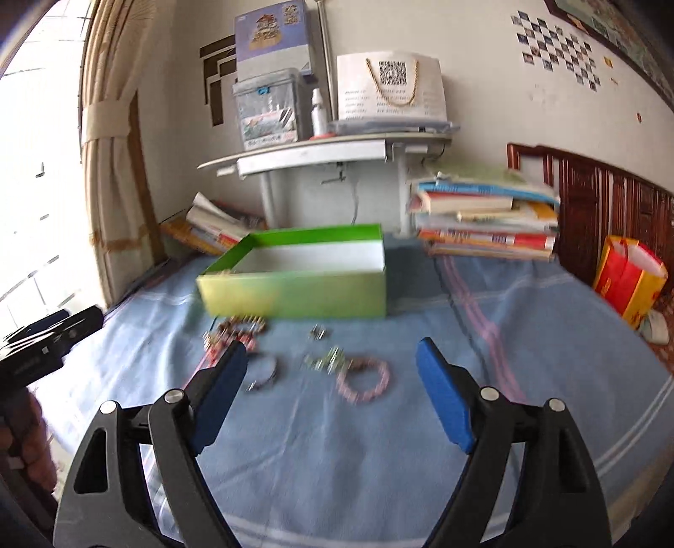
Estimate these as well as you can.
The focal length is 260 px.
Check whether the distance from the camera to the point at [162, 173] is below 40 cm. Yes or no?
no
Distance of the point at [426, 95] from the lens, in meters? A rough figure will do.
approximately 0.44 m
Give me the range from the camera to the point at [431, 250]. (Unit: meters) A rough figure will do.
approximately 0.49 m
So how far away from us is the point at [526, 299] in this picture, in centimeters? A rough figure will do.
approximately 31 cm
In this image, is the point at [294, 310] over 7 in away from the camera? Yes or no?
yes
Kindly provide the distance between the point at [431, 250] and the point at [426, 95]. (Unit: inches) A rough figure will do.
approximately 14 in
